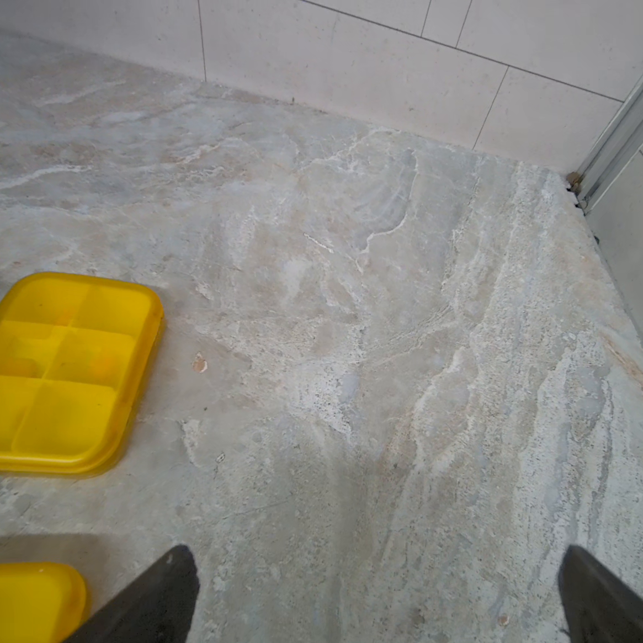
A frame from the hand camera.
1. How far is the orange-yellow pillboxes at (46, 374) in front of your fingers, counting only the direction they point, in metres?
It's 0.089 metres.
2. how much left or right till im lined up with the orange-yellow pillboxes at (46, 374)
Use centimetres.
From here, 15.4 centimetres left.
